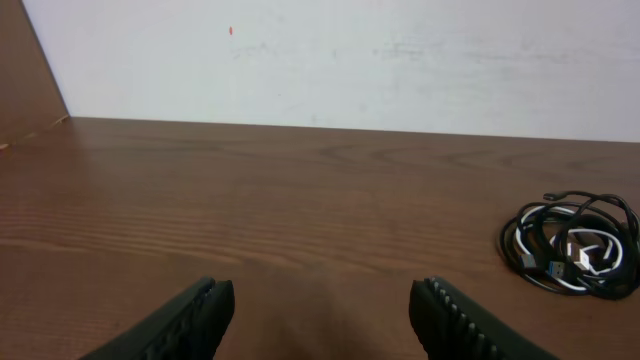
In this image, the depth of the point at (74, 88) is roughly 24.1 in.
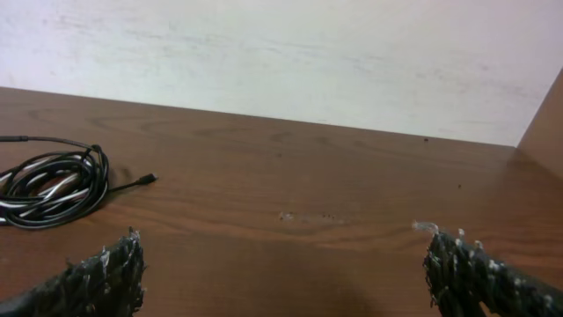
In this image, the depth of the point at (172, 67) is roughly 21.8 in.
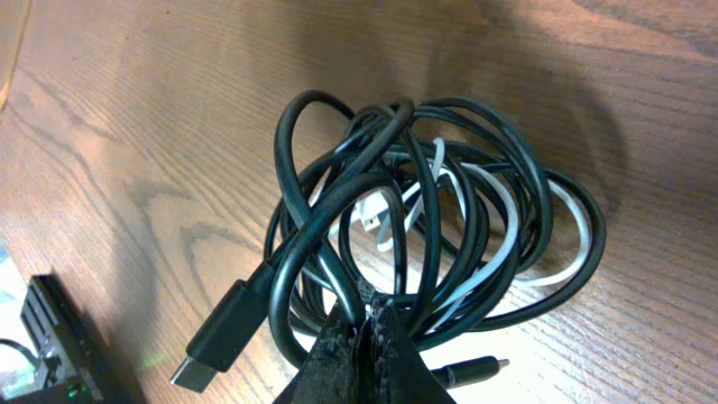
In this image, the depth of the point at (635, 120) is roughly 5.9 in.
